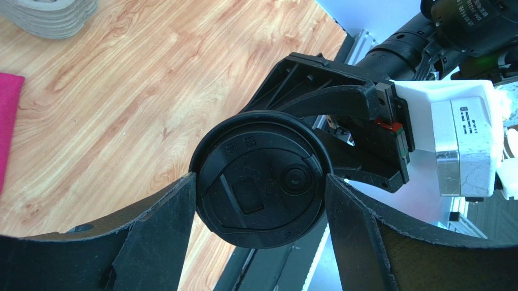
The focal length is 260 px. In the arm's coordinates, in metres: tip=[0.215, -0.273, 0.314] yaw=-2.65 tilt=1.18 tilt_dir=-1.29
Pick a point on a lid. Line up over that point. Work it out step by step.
Lid: pixel (262, 178)
Going straight down, the gripper lands at: (261, 181)
Gap right in the picture ≈ -0.001 m
Gap up in the picture ≈ 0.000 m
Picture right, in the arm's axes = (cos(yaw), sin(yaw)) = (cos(-2.65), sin(-2.65)) = (-0.882, -0.472)
Picture up, in the arm's axes = (-sin(yaw), cos(yaw)) = (0.472, -0.882)
Move = gap right · picture right + gap up · picture up = -0.001 · (-0.882, -0.472) + 0.000 · (0.472, -0.882) = (0.001, 0.000) m
Target = tip + move = (0.215, -0.273) + (0.001, 0.000) = (0.216, -0.273) m
Distance to move = √(0.001² + 0.000²) = 0.001 m
Lined up to begin with (within 0.02 m)? 0.001 < 0.02, so yes
